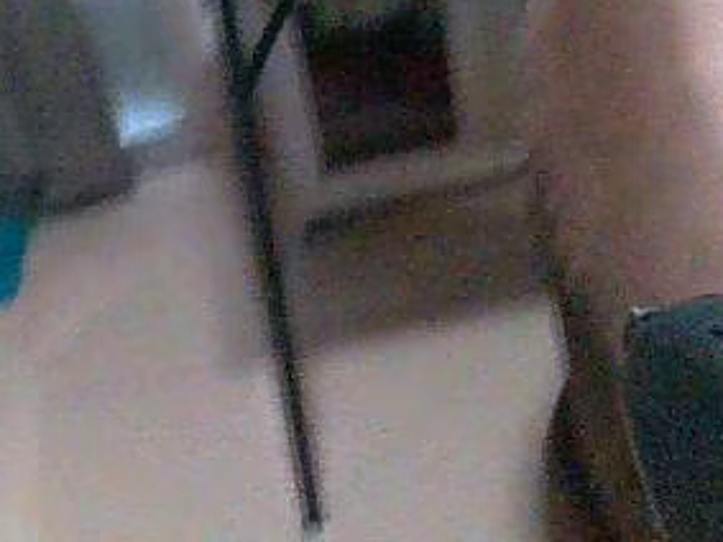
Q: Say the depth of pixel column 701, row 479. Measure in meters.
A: 0.093 metres
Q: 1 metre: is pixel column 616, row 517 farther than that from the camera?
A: no
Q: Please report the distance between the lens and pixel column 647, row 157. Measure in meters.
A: 0.596 metres
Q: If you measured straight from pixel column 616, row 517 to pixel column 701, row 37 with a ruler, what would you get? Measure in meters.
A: 0.295 metres
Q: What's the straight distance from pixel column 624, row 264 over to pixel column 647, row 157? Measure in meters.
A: 0.066 metres
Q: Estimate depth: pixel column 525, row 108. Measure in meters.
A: 0.656 metres
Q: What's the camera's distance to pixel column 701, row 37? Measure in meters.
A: 0.649 metres
